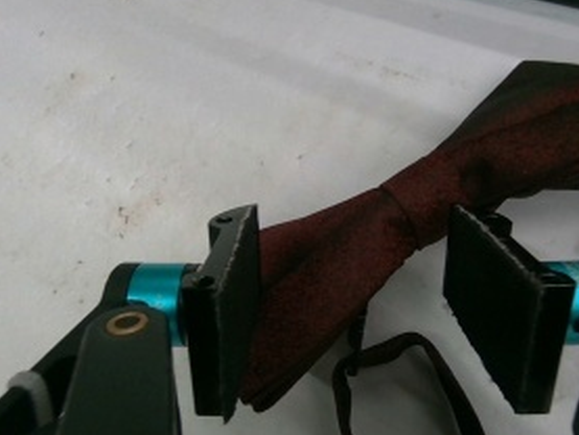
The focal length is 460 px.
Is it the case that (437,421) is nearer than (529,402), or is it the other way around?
(529,402)

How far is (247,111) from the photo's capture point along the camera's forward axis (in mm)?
162

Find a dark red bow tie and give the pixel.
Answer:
(492, 151)

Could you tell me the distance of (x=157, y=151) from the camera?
0.165 metres

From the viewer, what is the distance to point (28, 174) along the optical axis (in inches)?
7.01

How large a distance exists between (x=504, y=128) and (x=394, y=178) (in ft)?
0.091

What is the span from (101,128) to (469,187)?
14.0 centimetres

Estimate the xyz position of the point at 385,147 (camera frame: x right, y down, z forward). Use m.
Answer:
(0.030, -0.022, 0.142)

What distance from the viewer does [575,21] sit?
142 millimetres

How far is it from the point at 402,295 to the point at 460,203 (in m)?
0.038

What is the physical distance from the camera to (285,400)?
121 mm

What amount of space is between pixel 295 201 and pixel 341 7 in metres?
0.080

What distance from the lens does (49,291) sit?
0.154m

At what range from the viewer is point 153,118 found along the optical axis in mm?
172

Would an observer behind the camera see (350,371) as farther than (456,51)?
No

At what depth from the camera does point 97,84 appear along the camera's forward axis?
0.188 meters

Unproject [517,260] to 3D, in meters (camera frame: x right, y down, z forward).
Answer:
(0.036, 0.007, 0.070)

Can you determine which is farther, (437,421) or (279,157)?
(279,157)
